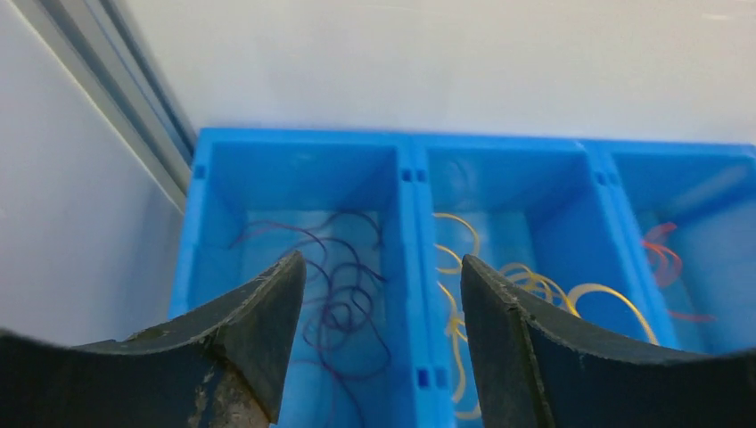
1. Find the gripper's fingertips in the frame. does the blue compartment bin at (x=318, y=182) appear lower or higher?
The blue compartment bin at (x=318, y=182) is higher in the frame.
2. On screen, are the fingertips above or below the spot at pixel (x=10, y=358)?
The fingertips appear above the spot at pixel (x=10, y=358) in the picture.
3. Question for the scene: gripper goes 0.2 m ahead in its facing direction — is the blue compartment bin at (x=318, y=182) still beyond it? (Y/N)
N
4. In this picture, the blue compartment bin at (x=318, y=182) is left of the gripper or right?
From what I can see, left.
